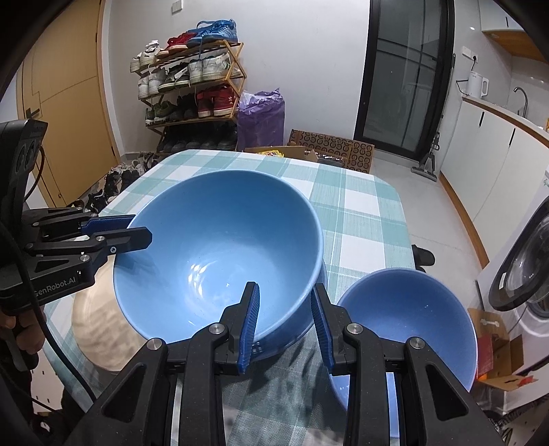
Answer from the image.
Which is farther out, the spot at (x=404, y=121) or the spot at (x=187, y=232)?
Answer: the spot at (x=404, y=121)
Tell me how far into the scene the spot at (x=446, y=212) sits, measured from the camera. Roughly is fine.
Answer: about 120 centimetres
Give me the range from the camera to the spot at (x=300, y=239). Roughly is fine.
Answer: about 17 centimetres
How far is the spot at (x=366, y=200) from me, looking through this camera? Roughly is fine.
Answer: about 43 centimetres
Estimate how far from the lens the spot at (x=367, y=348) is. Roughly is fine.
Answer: about 6 centimetres
